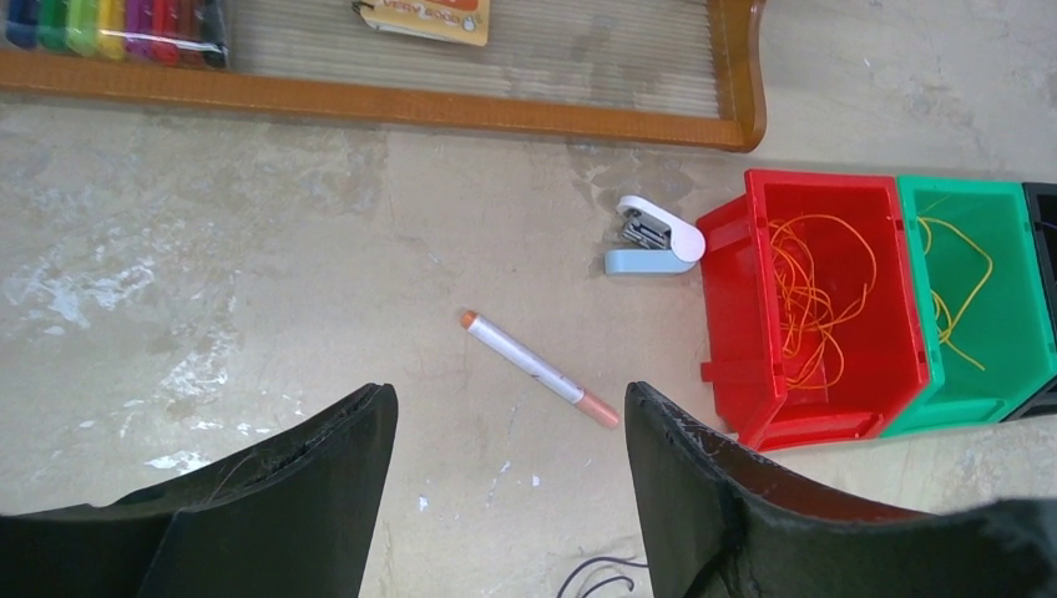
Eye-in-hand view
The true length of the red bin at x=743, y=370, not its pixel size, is 18.4 cm.
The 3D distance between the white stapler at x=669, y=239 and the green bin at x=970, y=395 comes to 28.2 cm.
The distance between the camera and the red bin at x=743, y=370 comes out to 34.0 cm.
